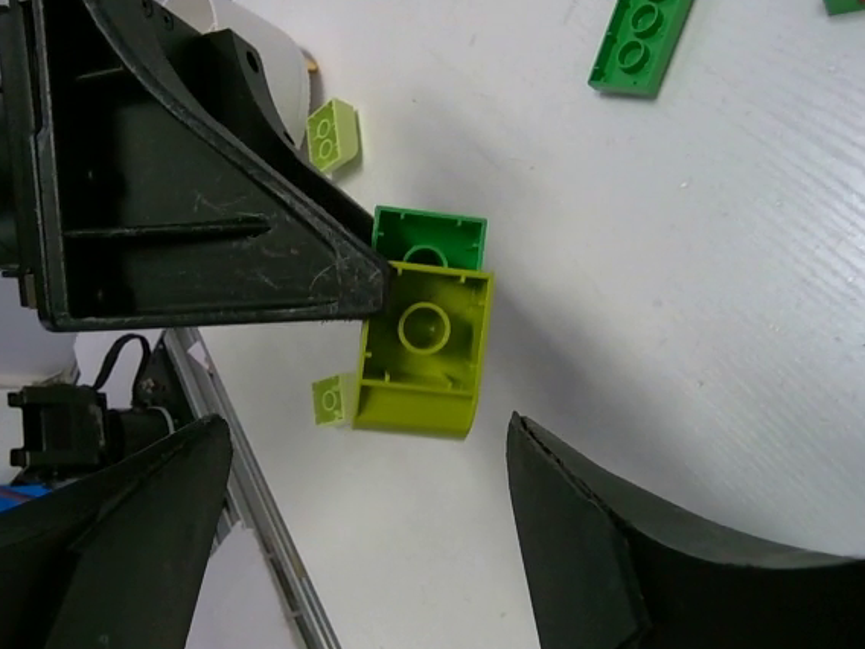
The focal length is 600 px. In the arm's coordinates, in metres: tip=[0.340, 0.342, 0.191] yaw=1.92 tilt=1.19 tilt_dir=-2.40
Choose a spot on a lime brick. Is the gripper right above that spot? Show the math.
Lime brick: pixel (427, 352)
Going straight down, the gripper lands at: (395, 431)
Offset right in the picture ≈ 0.012 m
Offset up in the picture ≈ 0.020 m
Picture right, in the arm's axes = (cos(yaw), sin(yaw)) = (cos(1.92), sin(1.92)) = (-0.342, 0.940)
Picture up, in the arm's axes = (-sin(yaw), cos(yaw)) = (-0.940, -0.342)
Move = offset right · picture right + offset up · picture up = 0.012 · (-0.342, 0.940) + 0.020 · (-0.940, -0.342) = (-0.023, 0.004) m
Goal = tip + move = (0.340, 0.342) + (-0.023, 0.004) = (0.317, 0.346) m
Length of the move = √((-0.023)² + 0.004²) = 0.023 m
Lined up (within 0.02 m)? 0.023 ≥ 0.02, so no
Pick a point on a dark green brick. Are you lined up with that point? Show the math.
Dark green brick: pixel (430, 236)
Going straight down, the gripper lands at: (395, 431)
Offset right in the picture ≈ 0.003 m
Offset up in the picture ≈ 0.055 m
Picture right, in the arm's axes = (cos(yaw), sin(yaw)) = (cos(1.92), sin(1.92)) = (-0.342, 0.940)
Picture up, in the arm's axes = (-sin(yaw), cos(yaw)) = (-0.940, -0.342)
Move = offset right · picture right + offset up · picture up = 0.003 · (-0.342, 0.940) + 0.055 · (-0.940, -0.342) = (-0.053, -0.016) m
Goal = tip + move = (0.340, 0.342) + (-0.053, -0.016) = (0.287, 0.326) m
Length of the move = √((-0.053)² + (-0.016)²) = 0.055 m
Lined up (within 0.02 m)? 0.055 ≥ 0.02, so no
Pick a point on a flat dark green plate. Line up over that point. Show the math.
Flat dark green plate: pixel (643, 37)
Going straight down, the gripper lands at: (395, 431)
Offset right in the picture ≈ 0.017 m
Offset up in the picture ≈ 0.187 m
Picture right, in the arm's axes = (cos(yaw), sin(yaw)) = (cos(1.92), sin(1.92)) = (-0.342, 0.940)
Picture up, in the arm's axes = (-sin(yaw), cos(yaw)) = (-0.940, -0.342)
Move = offset right · picture right + offset up · picture up = 0.017 · (-0.342, 0.940) + 0.187 · (-0.940, -0.342) = (-0.182, -0.048) m
Goal = tip + move = (0.340, 0.342) + (-0.182, -0.048) = (0.158, 0.294) m
Length of the move = √((-0.182)² + (-0.048)²) = 0.188 m
Lined up to begin with (within 0.02 m)? 0.188 ≥ 0.02, so no
